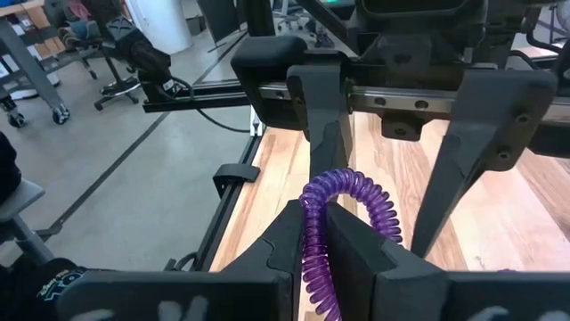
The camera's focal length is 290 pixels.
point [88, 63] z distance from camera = 3.812 m
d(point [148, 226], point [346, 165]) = 1.566 m
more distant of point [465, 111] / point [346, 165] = point [346, 165]
